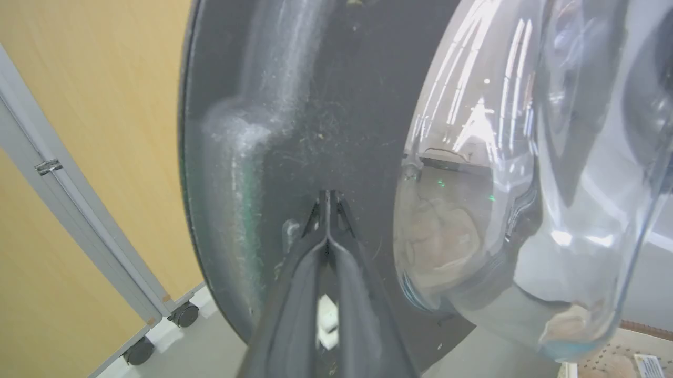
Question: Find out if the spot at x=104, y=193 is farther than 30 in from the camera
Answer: no

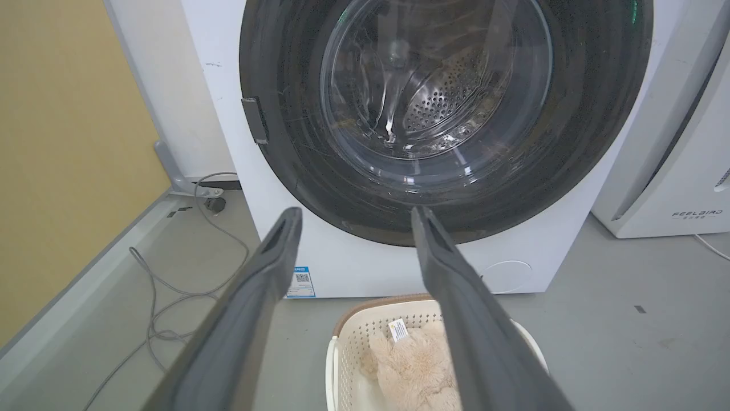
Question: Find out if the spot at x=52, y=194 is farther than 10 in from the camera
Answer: yes

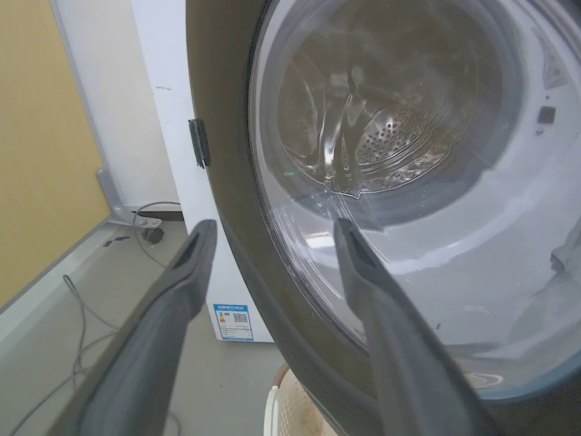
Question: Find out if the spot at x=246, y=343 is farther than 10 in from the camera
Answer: yes

